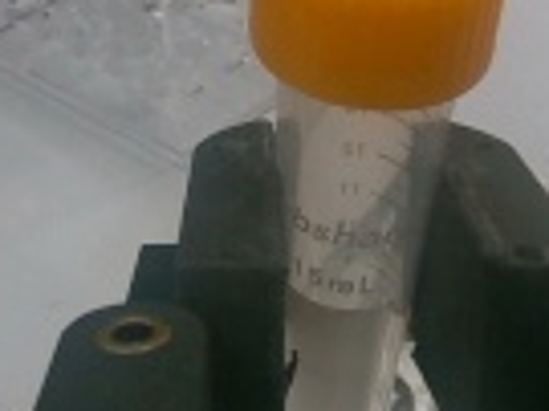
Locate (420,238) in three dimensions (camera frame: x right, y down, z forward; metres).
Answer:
(0.016, 0.003, 0.094)

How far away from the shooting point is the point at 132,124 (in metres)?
0.384

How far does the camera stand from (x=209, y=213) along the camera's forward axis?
8.6 cm

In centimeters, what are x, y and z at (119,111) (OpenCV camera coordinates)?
(-6.7, -4.1, 38.4)

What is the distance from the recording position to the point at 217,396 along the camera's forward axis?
80 millimetres

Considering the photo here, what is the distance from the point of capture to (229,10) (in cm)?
35.8

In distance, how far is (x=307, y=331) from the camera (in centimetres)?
10.0

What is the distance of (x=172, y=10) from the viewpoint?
31.8 centimetres

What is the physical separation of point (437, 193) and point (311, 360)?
2.6 centimetres

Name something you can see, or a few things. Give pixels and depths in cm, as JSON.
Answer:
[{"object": "orange cap", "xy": [376, 2], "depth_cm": 7.0}]

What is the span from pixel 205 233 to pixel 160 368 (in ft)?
0.056

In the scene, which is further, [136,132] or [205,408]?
[136,132]

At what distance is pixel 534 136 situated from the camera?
367mm

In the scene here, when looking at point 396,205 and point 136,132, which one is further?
point 136,132

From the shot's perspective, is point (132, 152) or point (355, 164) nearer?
point (355, 164)

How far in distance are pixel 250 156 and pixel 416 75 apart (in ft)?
0.088

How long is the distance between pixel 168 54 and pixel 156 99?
0.042 m

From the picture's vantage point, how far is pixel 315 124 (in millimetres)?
82
